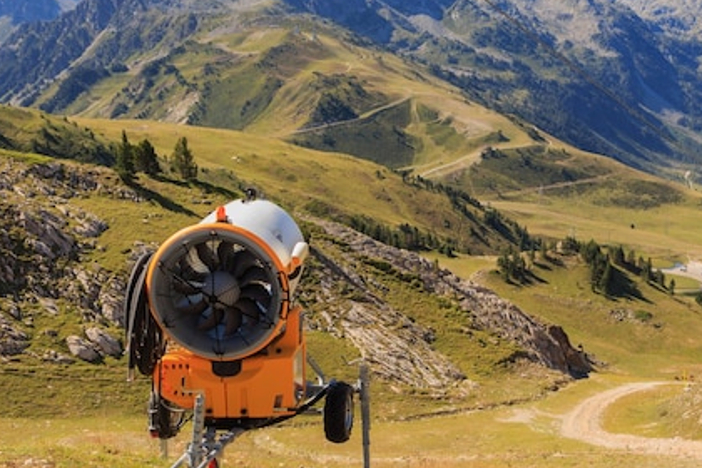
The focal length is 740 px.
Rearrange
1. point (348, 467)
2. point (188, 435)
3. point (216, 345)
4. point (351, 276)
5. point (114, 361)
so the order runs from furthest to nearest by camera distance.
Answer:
1. point (351, 276)
2. point (114, 361)
3. point (188, 435)
4. point (348, 467)
5. point (216, 345)

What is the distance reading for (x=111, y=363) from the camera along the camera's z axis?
5284 centimetres

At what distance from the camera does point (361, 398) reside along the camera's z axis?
1863cm

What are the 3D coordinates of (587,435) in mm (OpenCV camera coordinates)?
(17077, 14567, 51288)

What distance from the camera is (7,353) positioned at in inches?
1983

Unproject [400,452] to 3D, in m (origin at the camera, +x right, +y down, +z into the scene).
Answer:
(3.05, 13.54, 44.93)

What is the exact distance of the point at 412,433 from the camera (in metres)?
50.9

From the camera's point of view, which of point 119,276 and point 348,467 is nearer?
point 348,467

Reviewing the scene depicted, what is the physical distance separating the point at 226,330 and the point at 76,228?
53.8 meters

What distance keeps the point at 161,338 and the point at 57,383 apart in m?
35.1

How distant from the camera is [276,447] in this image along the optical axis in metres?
43.5

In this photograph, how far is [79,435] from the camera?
40136 millimetres

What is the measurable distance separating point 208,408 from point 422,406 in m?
42.4

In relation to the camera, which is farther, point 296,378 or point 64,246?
point 64,246

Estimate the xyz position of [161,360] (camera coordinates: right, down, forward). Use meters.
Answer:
(-4.34, 2.92, 17.26)

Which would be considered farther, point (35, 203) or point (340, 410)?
point (35, 203)

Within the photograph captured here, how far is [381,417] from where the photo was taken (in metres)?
54.5

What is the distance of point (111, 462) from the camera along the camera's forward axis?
19.0 metres

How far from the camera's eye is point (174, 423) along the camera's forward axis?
19298 millimetres

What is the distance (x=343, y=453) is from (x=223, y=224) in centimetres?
2739

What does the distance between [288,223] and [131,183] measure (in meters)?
66.7

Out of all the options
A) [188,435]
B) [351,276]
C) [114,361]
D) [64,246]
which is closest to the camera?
[188,435]

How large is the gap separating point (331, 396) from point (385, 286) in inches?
2293
